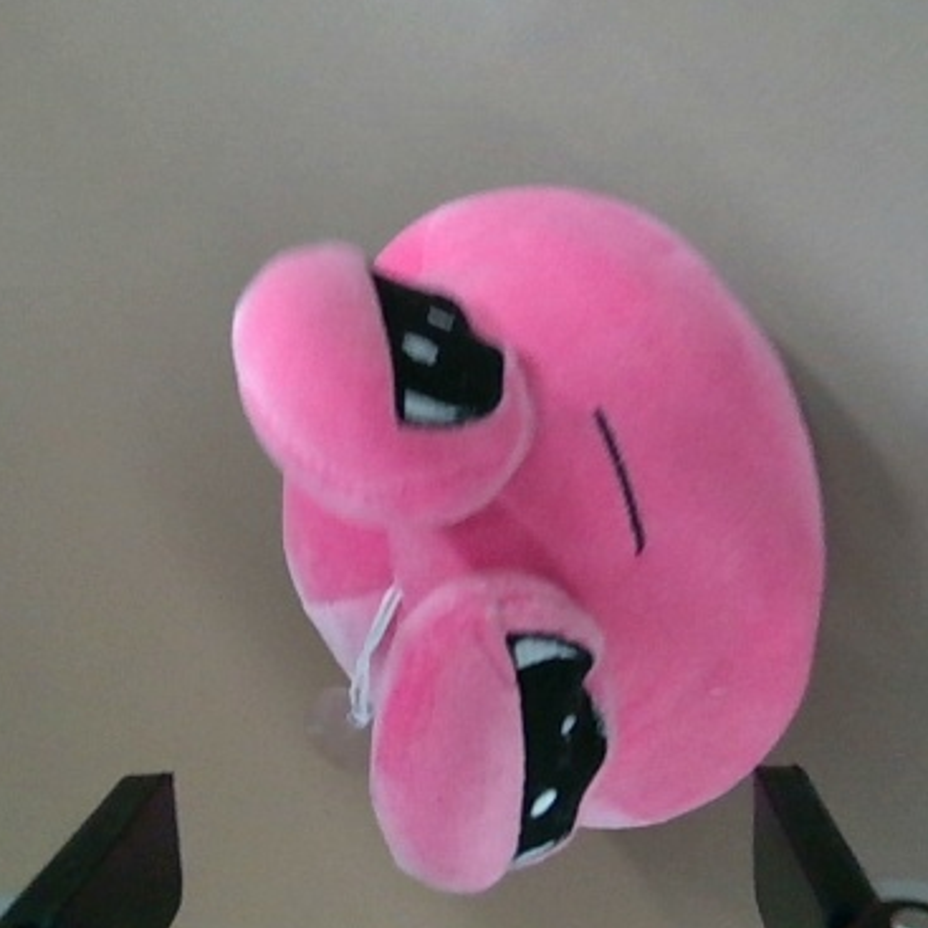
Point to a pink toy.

(x=555, y=519)

